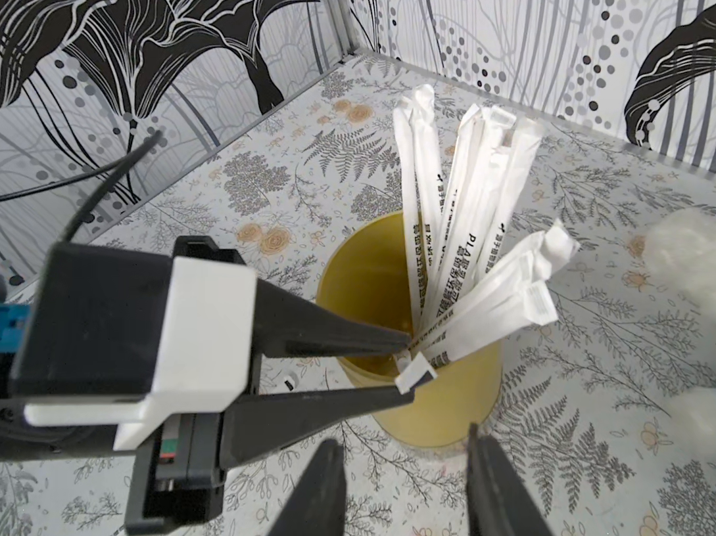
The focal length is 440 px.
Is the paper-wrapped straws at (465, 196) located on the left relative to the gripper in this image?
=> no
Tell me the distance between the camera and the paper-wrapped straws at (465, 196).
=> 270 millimeters
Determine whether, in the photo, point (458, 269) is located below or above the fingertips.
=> above
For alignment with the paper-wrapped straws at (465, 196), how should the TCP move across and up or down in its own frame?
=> right: 33 millimeters; down: 26 millimeters
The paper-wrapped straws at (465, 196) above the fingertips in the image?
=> yes
